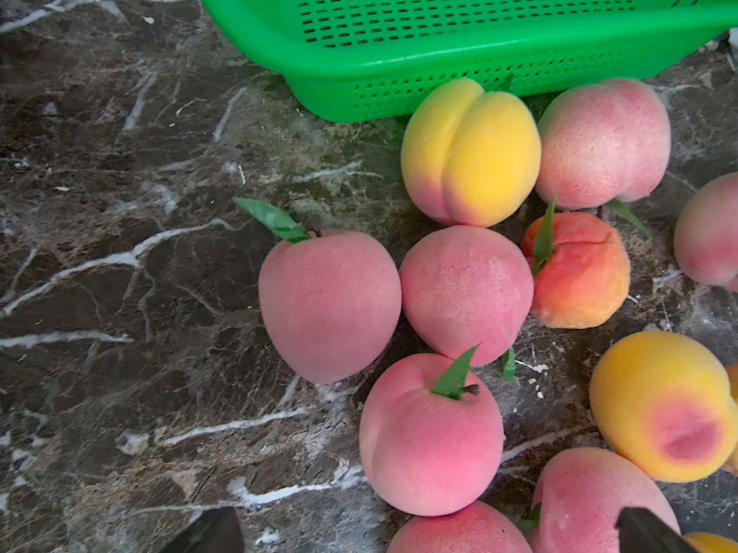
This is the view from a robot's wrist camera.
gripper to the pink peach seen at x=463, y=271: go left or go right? My answer: right.
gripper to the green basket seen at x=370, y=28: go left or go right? My answer: left.
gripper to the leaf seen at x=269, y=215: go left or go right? My answer: left.
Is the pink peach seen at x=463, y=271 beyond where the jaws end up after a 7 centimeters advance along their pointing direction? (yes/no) yes
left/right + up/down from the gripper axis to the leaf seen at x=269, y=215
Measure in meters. Move 0.079 meters left and 0.035 meters up.
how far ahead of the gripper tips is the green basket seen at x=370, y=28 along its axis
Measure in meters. About 0.278 meters.
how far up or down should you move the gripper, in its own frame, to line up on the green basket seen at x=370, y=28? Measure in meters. It's 0.126 meters up.
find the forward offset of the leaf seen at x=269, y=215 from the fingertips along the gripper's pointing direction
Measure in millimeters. I'd say 133 millimeters.
